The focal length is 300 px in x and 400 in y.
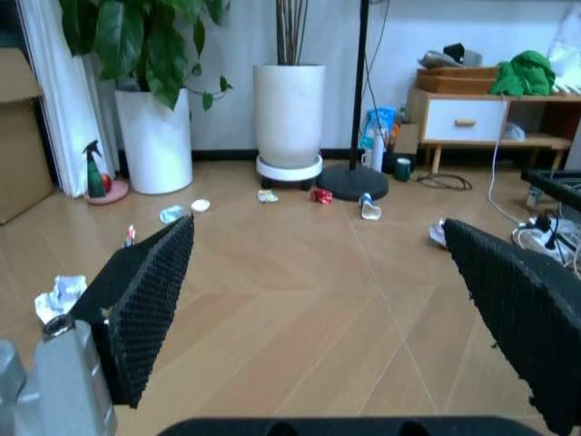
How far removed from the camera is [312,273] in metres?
1.086

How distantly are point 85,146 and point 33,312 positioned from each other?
0.867 m

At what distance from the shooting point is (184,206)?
4.938 feet

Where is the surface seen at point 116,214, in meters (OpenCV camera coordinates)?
(-0.844, -0.016, 1.432)

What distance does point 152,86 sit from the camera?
4.552ft

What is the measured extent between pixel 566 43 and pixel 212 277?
8.408 ft

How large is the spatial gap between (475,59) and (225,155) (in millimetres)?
1666

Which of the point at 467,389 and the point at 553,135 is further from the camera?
the point at 553,135

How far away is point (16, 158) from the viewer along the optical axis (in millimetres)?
1388

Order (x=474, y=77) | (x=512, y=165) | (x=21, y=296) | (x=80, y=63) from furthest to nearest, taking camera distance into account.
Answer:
1. (x=512, y=165)
2. (x=474, y=77)
3. (x=80, y=63)
4. (x=21, y=296)

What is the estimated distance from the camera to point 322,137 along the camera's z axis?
6.968ft

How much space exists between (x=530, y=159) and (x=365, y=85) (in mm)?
1242

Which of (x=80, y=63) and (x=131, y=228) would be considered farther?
(x=80, y=63)

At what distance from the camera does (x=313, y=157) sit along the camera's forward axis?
1.670 m

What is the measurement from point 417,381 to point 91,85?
5.875 feet

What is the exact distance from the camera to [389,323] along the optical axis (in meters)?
0.893

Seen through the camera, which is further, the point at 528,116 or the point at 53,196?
the point at 528,116

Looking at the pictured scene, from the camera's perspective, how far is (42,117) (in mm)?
1521

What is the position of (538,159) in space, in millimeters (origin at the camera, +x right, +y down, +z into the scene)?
(1774, -315, 2043)

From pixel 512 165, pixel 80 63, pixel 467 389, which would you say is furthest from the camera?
pixel 512 165

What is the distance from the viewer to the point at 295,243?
124.3cm

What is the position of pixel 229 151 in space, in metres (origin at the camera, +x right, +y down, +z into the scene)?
(-0.420, -0.364, 2.095)

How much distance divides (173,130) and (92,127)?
17.28 inches
